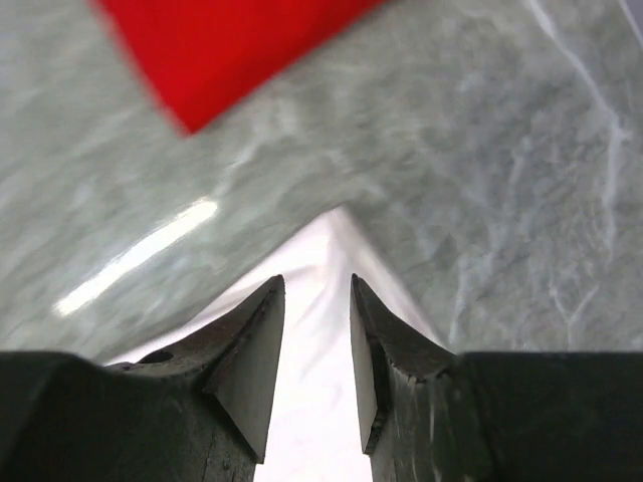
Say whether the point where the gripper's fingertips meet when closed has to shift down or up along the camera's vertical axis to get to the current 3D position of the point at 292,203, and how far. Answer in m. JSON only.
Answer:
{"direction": "up", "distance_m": 0.038}

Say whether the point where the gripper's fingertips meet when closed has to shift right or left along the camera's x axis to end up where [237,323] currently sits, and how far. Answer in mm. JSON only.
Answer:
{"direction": "left", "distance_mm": 17}

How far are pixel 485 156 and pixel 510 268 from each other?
0.220 feet

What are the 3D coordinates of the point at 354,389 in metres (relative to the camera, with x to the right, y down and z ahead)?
(0.015, 0.092, 0.242)

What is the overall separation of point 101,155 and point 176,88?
6.5 centimetres

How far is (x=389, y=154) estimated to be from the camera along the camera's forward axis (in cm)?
21.8

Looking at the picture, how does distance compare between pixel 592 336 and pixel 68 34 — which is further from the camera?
pixel 592 336

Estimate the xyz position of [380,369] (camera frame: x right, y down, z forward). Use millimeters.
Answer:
(9, 23, 70)

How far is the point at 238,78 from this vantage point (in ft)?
0.63

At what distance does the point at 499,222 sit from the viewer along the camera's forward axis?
22.5 centimetres

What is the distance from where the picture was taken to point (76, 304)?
0.23 m

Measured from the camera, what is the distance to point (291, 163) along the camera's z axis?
218 mm

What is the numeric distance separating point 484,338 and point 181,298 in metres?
0.18

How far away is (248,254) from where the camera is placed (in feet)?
0.74

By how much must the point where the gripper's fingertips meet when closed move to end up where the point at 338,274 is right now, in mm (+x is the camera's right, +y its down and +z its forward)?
(10, 2, 80)

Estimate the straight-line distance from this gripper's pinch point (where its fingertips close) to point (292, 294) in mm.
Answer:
85

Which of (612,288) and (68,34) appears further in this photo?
(612,288)

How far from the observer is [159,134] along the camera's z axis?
215 millimetres

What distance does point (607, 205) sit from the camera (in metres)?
0.22

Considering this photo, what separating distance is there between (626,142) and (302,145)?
0.18m

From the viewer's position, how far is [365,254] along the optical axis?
0.23 m

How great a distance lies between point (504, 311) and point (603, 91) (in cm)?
13.3

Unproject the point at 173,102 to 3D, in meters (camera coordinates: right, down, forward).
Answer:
(-0.076, -0.066, 0.191)

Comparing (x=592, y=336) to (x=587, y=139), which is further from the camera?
(x=592, y=336)
